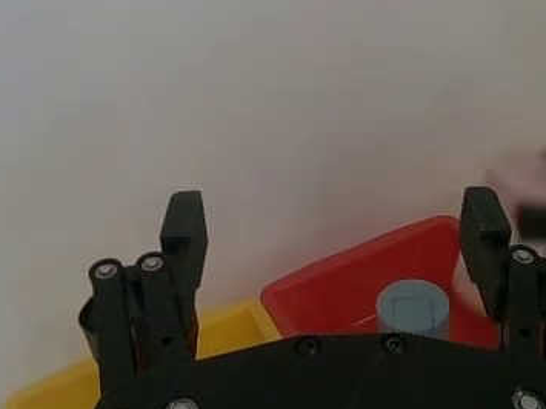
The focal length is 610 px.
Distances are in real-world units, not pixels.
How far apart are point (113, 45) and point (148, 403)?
33.6 cm

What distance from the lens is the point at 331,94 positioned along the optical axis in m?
0.490

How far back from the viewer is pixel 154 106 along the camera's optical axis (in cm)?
43.6

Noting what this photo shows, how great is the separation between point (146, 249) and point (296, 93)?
0.168m

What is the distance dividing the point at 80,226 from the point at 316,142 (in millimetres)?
194

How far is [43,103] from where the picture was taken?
0.406m

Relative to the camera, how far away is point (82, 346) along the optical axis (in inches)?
19.76

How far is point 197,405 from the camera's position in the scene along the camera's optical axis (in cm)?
11.3

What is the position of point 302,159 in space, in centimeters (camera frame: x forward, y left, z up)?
(50.5, -2.5, 3.8)

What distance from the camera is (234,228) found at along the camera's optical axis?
19.91 inches

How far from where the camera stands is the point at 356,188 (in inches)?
21.37

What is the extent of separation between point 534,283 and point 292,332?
34.0 centimetres

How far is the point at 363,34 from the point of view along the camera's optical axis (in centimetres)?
47.8

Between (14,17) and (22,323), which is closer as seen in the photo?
(14,17)

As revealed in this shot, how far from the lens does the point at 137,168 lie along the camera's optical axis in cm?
44.9

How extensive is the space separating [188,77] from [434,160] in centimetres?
25.7

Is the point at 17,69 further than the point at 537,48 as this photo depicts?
No

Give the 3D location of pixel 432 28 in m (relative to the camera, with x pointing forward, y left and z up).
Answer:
(0.503, -0.138, 0.152)

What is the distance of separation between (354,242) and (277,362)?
456mm

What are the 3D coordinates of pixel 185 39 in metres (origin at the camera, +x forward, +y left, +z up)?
(0.423, 0.061, 0.116)

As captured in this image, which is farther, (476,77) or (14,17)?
(476,77)
